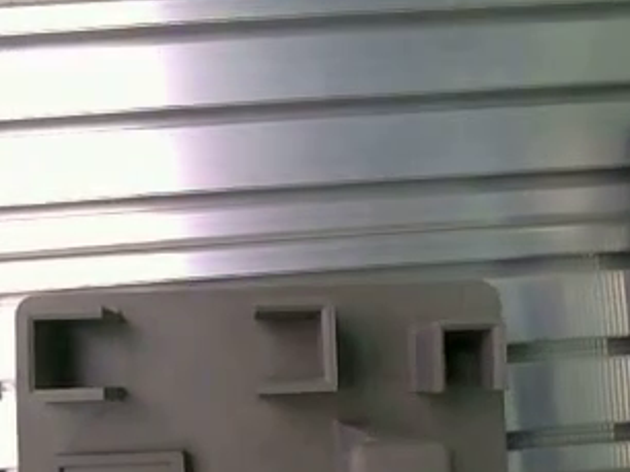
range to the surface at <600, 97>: 396 mm.
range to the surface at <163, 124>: 385 mm.
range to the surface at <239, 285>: 374 mm.
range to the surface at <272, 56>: 392 mm.
